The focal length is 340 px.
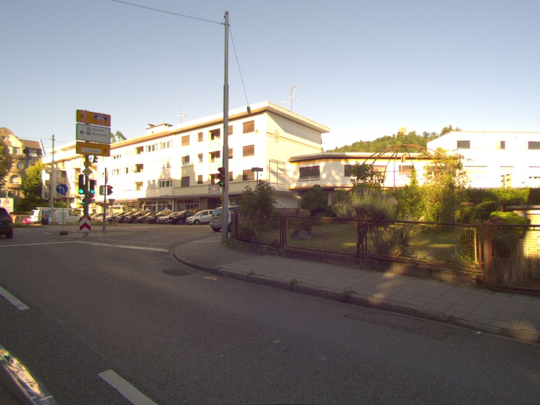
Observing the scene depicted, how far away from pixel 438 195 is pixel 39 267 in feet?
44.0

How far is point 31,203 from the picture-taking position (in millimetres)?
76646

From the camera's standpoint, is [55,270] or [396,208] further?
[55,270]

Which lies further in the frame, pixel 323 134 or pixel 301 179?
pixel 323 134

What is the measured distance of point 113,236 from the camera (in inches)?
770

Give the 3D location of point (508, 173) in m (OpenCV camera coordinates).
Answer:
(27.62, -3.21, 37.76)

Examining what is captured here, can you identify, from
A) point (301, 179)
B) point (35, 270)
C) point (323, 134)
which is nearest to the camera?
point (35, 270)

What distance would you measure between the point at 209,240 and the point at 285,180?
25.5 m

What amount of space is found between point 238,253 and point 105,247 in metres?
6.88

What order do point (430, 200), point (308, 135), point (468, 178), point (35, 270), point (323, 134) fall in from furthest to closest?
point (323, 134), point (308, 135), point (468, 178), point (430, 200), point (35, 270)

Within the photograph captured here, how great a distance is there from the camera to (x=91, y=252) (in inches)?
497

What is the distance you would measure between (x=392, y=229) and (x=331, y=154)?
1189 inches

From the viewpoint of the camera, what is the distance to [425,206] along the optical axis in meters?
12.9

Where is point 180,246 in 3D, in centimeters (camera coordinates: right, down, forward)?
(-373, 181, 1429)

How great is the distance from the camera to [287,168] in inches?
1599

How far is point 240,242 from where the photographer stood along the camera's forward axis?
11673 millimetres

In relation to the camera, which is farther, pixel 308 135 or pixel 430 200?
pixel 308 135

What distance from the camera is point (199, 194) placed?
146 feet

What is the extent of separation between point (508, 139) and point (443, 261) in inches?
1623

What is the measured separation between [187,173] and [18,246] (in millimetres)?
31945

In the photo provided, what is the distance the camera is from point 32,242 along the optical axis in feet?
54.3

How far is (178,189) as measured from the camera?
4733 cm

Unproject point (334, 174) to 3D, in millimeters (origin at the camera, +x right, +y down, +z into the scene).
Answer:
(7248, -3052, 37572)
